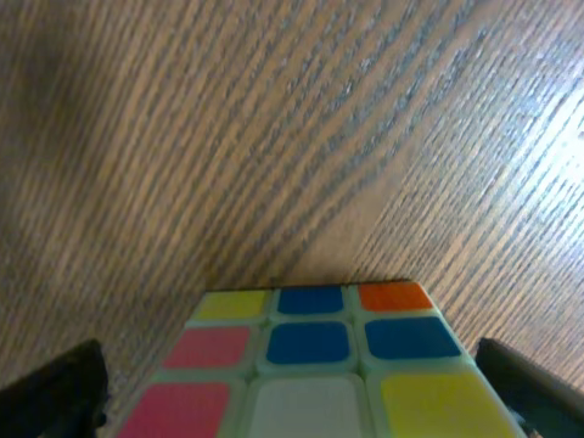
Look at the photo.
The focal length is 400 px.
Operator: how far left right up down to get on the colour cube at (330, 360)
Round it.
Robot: 1 cm to the right, 2 cm up
